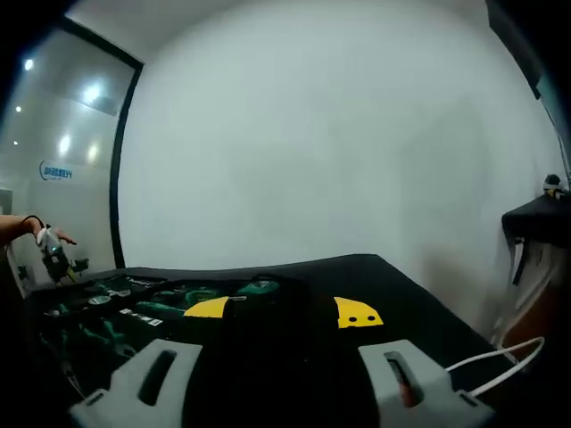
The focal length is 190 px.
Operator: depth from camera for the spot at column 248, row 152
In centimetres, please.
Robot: 61.6 cm
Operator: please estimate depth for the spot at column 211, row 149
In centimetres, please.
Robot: 65.3 cm
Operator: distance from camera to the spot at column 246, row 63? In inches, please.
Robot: 24.5 in
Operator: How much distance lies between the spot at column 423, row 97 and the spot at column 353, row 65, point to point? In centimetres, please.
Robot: 29.0 cm
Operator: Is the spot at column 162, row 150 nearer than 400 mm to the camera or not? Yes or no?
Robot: no
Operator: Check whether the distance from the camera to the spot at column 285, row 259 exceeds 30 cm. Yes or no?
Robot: yes
